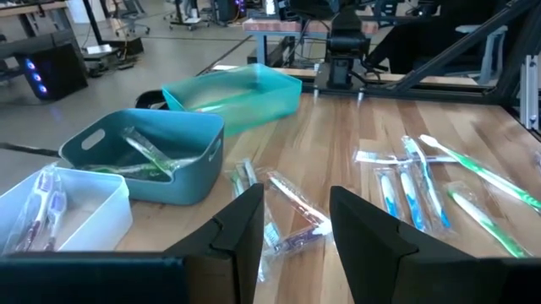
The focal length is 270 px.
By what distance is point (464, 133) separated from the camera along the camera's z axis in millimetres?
518

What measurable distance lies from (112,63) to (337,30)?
418.3 centimetres

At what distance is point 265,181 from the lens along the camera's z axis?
417 millimetres

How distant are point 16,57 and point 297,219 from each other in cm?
366.8

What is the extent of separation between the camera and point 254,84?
0.71 metres

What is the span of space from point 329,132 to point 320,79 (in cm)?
23.1

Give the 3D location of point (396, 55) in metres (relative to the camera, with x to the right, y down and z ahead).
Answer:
(0.907, -0.725, 1.992)

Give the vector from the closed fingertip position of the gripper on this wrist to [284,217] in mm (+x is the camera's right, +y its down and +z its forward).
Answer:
(6, 63, 248)

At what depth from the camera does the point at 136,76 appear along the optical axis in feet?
11.53

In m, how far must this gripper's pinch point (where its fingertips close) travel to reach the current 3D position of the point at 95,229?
0.27

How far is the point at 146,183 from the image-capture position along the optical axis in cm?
34.8

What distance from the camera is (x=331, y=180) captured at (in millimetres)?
418

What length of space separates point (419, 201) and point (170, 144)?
1.303 feet

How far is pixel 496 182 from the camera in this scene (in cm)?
39.5

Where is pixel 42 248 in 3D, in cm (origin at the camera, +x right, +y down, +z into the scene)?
(-25.2, 10.4, 29.8)

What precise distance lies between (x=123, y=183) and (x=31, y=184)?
4.55 inches

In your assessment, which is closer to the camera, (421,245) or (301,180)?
(421,245)

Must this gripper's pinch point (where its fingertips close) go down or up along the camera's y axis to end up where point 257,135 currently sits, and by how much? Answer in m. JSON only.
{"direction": "up", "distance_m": 0.056}

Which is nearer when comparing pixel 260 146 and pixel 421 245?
pixel 421 245

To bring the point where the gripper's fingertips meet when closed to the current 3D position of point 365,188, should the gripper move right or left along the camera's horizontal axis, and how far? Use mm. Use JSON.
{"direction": "right", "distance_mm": 126}

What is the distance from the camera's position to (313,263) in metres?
0.30

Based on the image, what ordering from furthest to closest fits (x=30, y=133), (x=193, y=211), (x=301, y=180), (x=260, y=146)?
1. (x=30, y=133)
2. (x=260, y=146)
3. (x=301, y=180)
4. (x=193, y=211)

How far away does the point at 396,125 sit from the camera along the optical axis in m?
0.55

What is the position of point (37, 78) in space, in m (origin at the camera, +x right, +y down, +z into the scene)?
(-2.408, -0.783, 2.778)

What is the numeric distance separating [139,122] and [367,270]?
1.544 ft

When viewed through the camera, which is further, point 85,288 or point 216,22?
point 216,22

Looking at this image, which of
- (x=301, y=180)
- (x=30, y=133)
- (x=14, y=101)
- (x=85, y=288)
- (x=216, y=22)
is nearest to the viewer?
(x=85, y=288)
